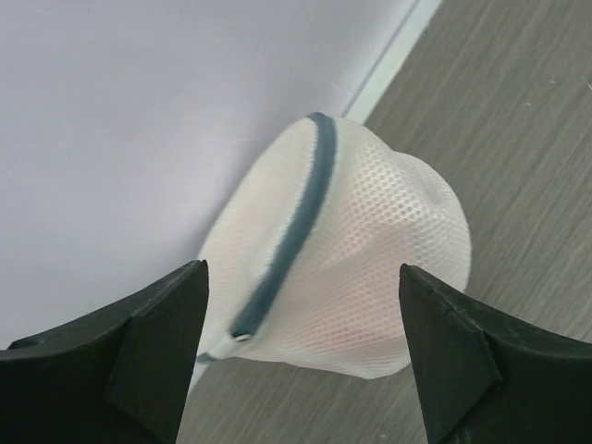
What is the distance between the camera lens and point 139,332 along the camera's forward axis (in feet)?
0.30

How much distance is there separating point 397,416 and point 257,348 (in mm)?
134

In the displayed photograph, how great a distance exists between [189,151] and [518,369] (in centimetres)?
24.6

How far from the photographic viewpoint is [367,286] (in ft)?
0.66

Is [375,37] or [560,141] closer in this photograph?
[560,141]

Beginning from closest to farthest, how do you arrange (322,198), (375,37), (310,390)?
(322,198), (310,390), (375,37)

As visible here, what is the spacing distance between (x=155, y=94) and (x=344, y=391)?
24.6 centimetres

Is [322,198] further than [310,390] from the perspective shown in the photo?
No

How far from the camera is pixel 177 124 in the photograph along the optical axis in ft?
0.84

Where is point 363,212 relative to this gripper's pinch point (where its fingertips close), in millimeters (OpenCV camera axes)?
(30, -23, 43)

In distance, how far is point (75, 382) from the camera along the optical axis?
0.218 ft

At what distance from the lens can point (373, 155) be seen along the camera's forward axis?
19.6cm

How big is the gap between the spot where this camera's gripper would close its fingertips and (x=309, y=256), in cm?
4.8

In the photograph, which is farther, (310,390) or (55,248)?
(310,390)

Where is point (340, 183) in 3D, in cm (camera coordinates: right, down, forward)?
(2.2, -1.8, 19.2)

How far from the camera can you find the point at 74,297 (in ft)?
0.89

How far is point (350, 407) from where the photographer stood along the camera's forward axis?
29.9 cm

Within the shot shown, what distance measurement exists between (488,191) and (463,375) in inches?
8.85

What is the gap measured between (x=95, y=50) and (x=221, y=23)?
76 mm

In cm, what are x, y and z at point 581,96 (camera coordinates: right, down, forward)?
(19.5, -8.5, 26.4)

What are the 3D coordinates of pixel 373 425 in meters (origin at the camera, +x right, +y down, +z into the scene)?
(0.057, 0.149, 0.288)

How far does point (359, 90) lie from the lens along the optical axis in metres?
0.36

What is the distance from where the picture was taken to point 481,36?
30.7 cm

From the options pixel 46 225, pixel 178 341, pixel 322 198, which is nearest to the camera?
pixel 178 341

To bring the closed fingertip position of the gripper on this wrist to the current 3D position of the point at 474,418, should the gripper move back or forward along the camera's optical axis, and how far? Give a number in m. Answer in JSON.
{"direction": "back", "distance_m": 0.067}

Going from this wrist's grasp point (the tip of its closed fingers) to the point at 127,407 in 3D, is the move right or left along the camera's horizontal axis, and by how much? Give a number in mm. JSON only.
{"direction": "left", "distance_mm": 39}

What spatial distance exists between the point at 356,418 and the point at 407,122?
0.23 metres
